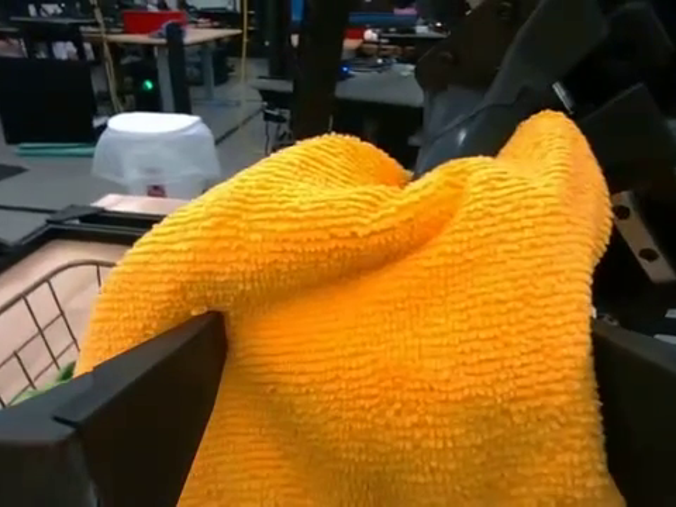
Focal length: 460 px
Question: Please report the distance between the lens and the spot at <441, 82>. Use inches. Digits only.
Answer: 6.1

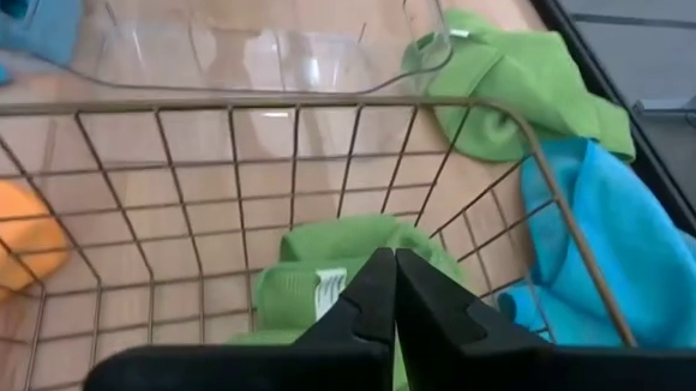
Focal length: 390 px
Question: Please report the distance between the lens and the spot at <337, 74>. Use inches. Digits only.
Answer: 13.8

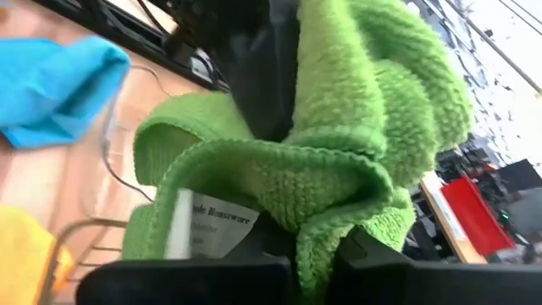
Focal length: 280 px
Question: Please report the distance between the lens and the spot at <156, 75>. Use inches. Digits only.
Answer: 19.0

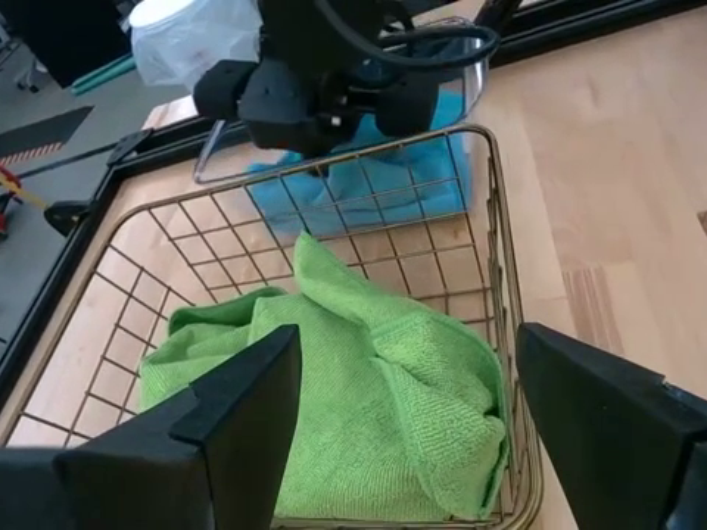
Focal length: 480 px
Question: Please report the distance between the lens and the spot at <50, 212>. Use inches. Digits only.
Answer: 25.2

